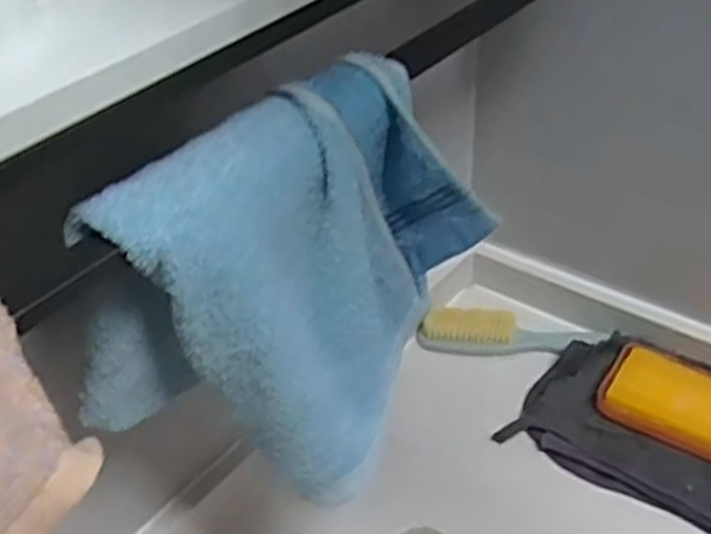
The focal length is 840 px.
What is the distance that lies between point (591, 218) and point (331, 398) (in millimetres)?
561

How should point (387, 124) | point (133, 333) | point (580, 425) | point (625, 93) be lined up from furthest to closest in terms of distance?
1. point (625, 93)
2. point (580, 425)
3. point (387, 124)
4. point (133, 333)

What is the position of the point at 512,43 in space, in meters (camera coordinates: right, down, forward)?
(0.131, -0.187, 0.718)

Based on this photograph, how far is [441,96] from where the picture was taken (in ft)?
2.551

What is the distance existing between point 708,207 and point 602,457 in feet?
1.076

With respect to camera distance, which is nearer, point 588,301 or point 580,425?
point 580,425

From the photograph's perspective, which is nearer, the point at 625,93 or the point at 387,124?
the point at 387,124

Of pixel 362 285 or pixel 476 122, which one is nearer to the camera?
pixel 362 285

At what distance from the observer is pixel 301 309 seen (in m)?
0.392

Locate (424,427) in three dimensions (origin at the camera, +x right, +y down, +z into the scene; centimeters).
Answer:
(5.6, 13.0, 68.4)

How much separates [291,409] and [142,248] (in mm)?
113

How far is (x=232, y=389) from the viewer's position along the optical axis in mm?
392

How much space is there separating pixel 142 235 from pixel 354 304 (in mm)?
123

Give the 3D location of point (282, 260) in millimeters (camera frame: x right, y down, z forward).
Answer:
(-33, -3, 380)

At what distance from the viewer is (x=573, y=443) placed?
65.5 cm

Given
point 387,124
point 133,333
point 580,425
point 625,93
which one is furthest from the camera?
point 625,93

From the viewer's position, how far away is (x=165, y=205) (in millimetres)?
332

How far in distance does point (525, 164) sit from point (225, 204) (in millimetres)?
554

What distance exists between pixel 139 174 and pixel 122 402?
0.124m

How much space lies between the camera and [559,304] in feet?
2.590

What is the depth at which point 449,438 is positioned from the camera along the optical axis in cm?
67.4

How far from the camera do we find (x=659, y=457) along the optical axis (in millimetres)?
643

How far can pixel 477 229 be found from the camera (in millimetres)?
444
